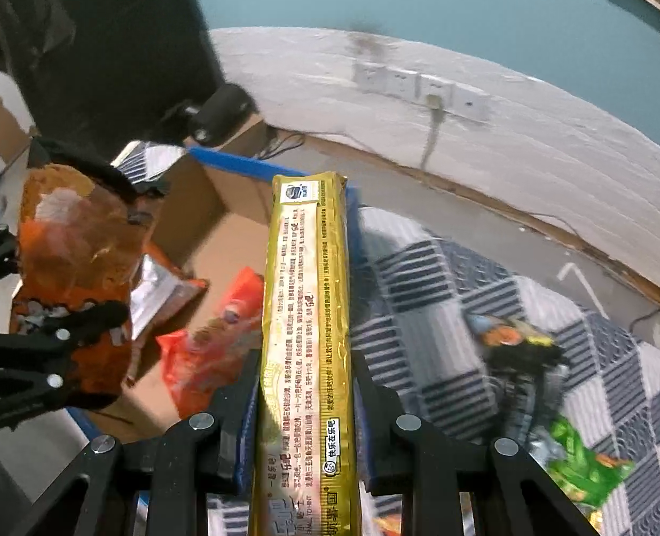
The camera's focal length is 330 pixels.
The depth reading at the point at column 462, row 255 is 34.4 cm.
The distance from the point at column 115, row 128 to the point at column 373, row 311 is 88.5 cm.
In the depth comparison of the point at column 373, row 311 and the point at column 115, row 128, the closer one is the point at column 373, row 311.
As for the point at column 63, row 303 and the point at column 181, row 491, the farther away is the point at column 63, row 303.
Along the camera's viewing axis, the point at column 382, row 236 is 37.6 cm out.
